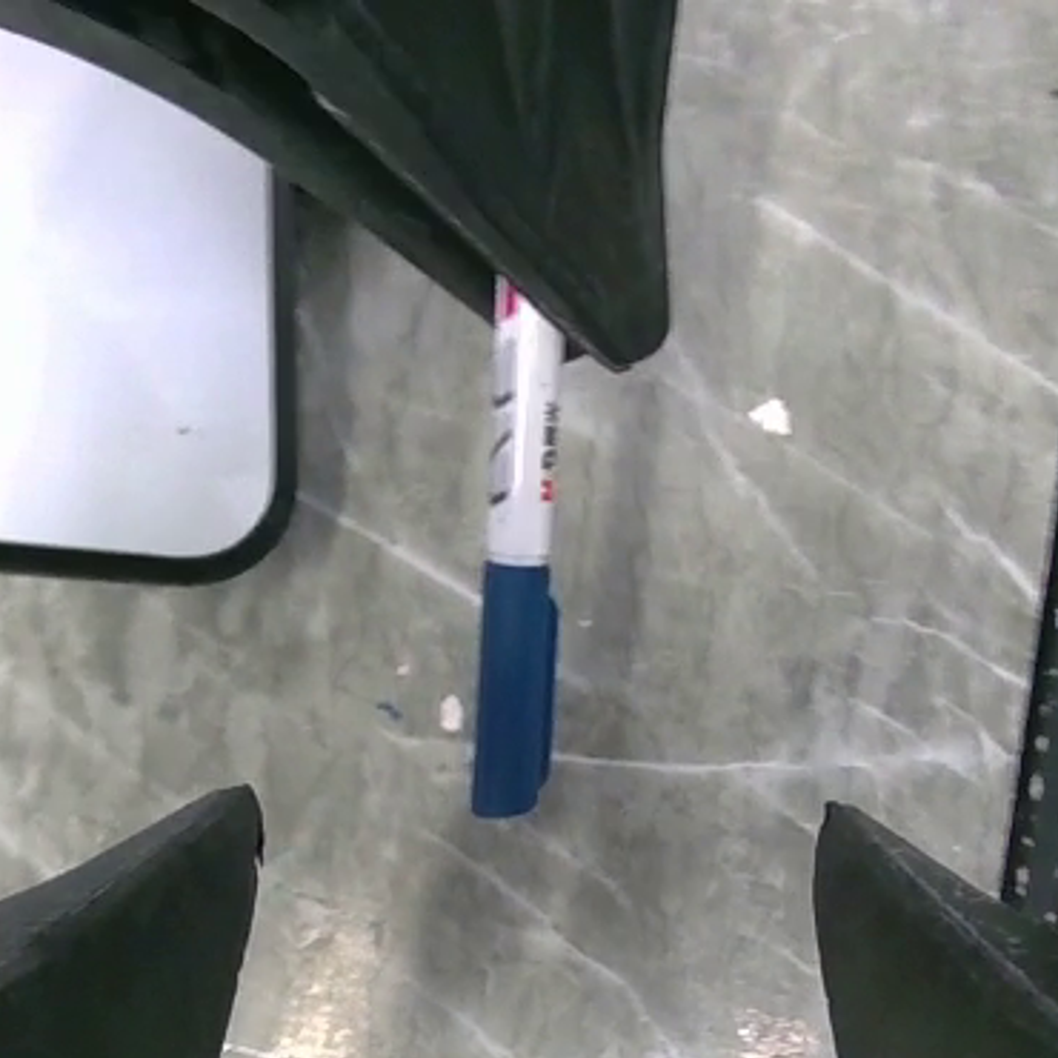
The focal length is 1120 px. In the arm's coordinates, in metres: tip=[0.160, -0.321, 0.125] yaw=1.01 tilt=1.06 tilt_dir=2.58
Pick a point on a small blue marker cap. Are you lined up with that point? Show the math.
Small blue marker cap: pixel (518, 644)
Going straight down, the gripper lands at: (552, 858)
Offset right in the image ≈ -0.005 m
Offset up in the image ≈ 0.030 m
Image right, in the arm's axes = (cos(yaw), sin(yaw)) = (cos(1.01), sin(1.01)) = (0.532, 0.847)
Image up, in the arm's axes = (-sin(yaw), cos(yaw)) = (-0.847, 0.532)
Move = offset right * image right + offset up * image up = -0.005 * (0.532, 0.847) + 0.030 * (-0.847, 0.532) = (-0.028, 0.012) m
Target = tip + move = (0.160, -0.321) + (-0.028, 0.012) = (0.132, -0.309) m
Length of the move = sqrt((-0.028)^2 + 0.012^2) = 0.030 m
Lined up (within 0.02 m)? 0.030 >= 0.02, so no
